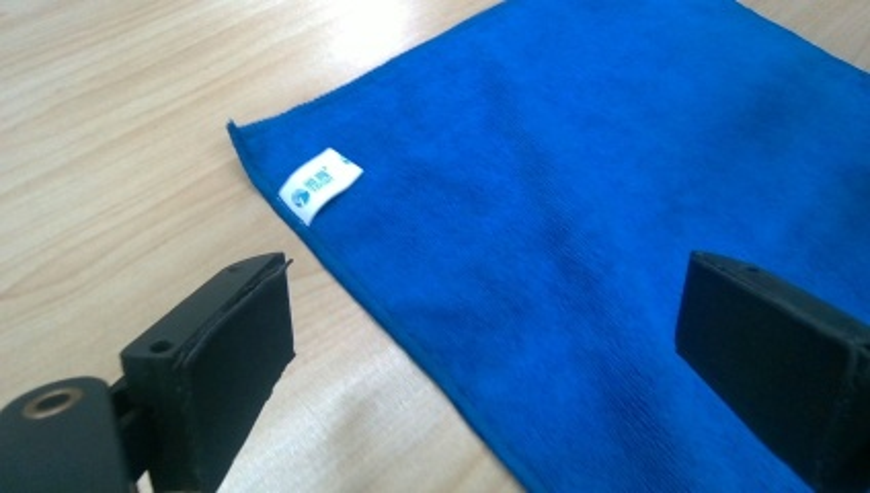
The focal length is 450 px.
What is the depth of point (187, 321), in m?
0.068
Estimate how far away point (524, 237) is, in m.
0.186
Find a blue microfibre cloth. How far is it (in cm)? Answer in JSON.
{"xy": [596, 138], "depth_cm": 21.4}
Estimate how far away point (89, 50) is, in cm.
22.7
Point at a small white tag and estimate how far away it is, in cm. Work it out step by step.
Location: (327, 175)
Endpoints: (290, 209), (344, 158)
Apparent span = sqrt((344 - 290)^2 + (209 - 158)^2) = 74 px
Physical span: about 3.3 cm
Distance from the camera = focal length * physical span / apparent span = 450 * 3.3 / 74 = 20.1 cm
